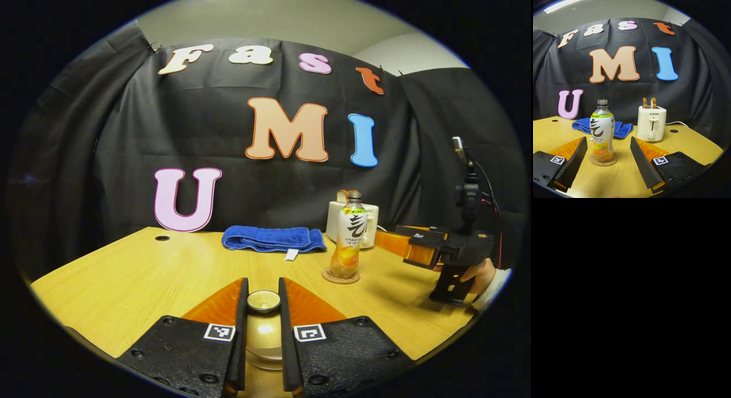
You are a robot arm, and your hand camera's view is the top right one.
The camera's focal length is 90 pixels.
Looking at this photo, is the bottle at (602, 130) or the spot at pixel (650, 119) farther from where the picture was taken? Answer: The spot at pixel (650, 119) sits farther back.
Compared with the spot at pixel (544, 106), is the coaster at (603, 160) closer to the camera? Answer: Yes.
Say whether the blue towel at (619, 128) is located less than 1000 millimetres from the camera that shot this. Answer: Yes.
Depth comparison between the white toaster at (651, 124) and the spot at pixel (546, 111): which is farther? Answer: The spot at pixel (546, 111) is further away.
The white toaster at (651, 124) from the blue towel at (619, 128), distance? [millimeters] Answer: Estimated: 204 millimetres.
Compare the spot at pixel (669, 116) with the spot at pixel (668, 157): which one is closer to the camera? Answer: The spot at pixel (668, 157) is closest.
